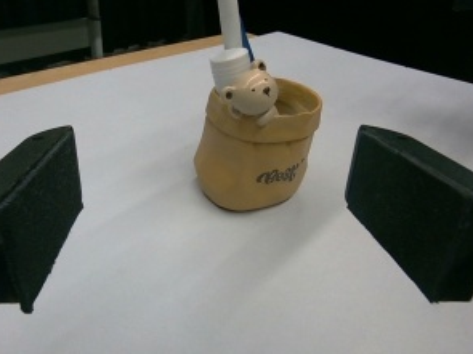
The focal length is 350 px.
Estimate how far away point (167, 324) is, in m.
0.181
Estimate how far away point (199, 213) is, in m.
0.254
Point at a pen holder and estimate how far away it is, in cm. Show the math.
Location: (252, 156)
Endpoints: (204, 131), (306, 156)
Size in the image = sqrt((306 - 204)^2 + (156 - 131)^2) = 105 px
Physical size: about 7.5 cm
Depth = focal length * physical size / size in the image = 350 * 7.5 / 105 = 25.0 cm
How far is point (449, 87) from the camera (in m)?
0.499
